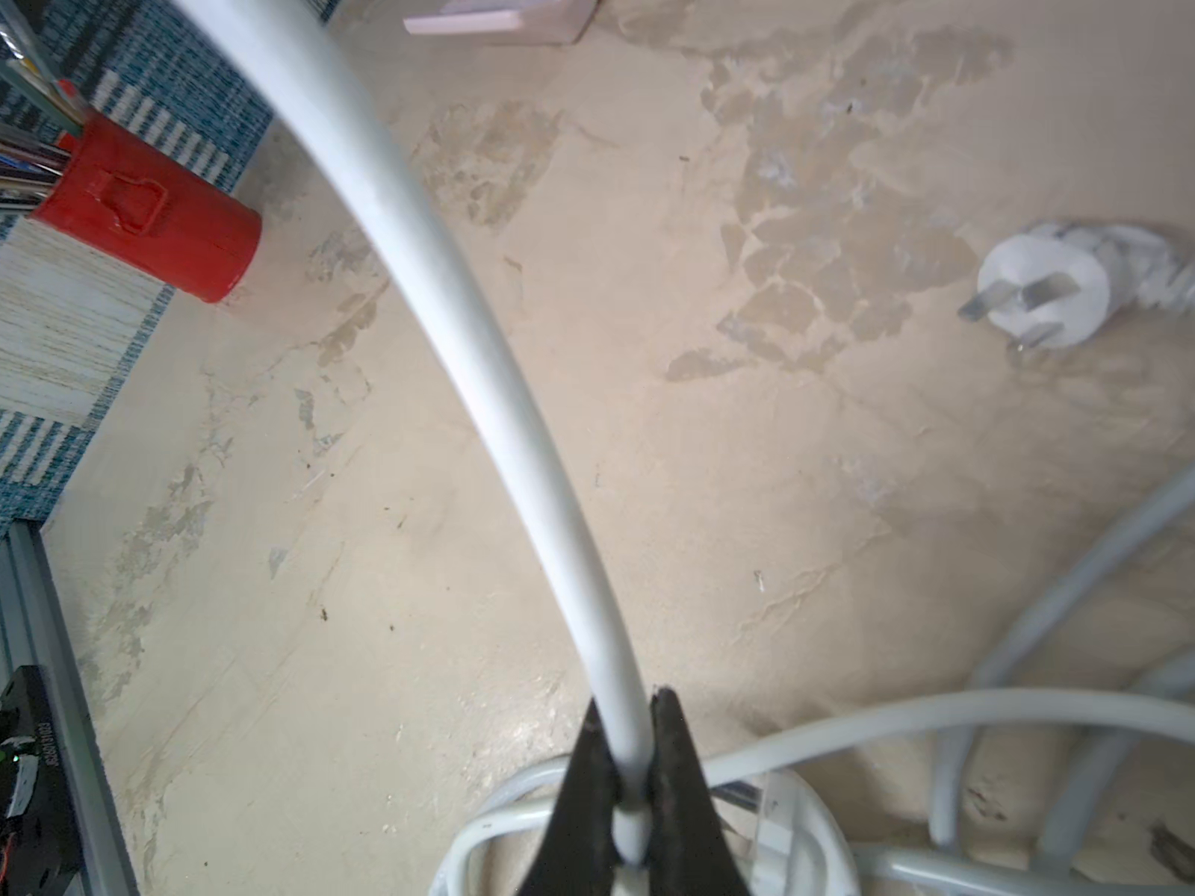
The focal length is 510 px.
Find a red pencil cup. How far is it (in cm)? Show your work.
Position in the image: (128, 200)
Edge pixels: (125, 262), (183, 168)
Size in the image = √((183 - 125)² + (262 - 168)²) = 110 px
Physical size ≈ 8.4 cm
Distance from the camera = focal length · physical size / size in the image = 510 · 8.4 / 110 = 38.9 cm
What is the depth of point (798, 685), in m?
0.164
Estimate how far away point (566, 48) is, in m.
0.319
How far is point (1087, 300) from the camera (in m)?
0.137
